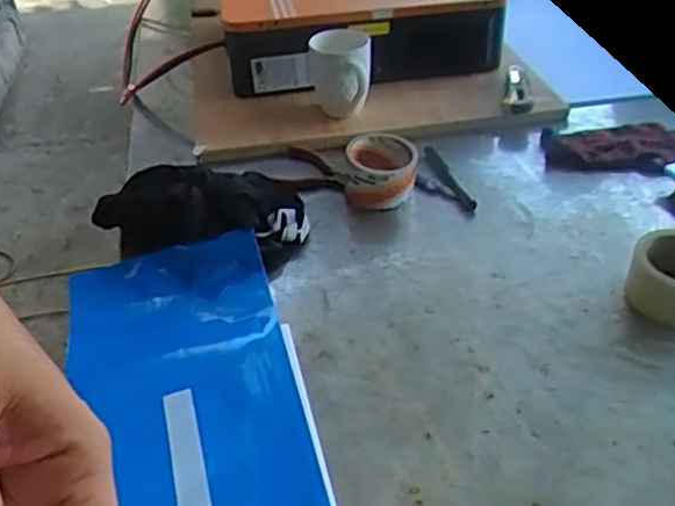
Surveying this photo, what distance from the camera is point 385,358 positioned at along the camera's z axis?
636mm

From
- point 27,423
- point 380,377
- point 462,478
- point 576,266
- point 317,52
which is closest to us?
point 27,423

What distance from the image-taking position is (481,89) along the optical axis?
3.481ft

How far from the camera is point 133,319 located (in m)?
0.726

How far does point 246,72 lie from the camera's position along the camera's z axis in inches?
40.28

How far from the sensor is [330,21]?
3.304ft

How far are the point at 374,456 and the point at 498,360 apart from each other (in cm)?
15.5

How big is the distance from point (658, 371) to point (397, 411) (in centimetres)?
23.5

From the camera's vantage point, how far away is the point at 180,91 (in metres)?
1.267

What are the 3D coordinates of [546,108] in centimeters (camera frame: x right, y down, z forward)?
(28.7, -19.8, 95.6)

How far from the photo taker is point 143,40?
1.398m

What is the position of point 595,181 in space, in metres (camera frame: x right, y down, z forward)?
(0.308, -0.085, 0.832)

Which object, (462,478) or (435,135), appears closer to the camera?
(462,478)

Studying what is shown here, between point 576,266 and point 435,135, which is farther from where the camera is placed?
point 435,135

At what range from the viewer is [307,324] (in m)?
0.680

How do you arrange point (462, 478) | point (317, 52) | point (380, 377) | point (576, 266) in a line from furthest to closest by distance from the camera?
point (317, 52), point (576, 266), point (380, 377), point (462, 478)

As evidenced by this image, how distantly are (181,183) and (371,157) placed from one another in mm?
223

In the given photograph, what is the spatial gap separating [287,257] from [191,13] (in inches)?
25.78

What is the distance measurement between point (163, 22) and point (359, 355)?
3.082ft

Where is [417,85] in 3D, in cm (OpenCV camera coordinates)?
(11.8, -24.6, 102.5)

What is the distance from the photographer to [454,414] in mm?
583

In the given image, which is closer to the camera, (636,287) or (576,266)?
(636,287)

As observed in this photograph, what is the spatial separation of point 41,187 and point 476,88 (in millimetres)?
1733
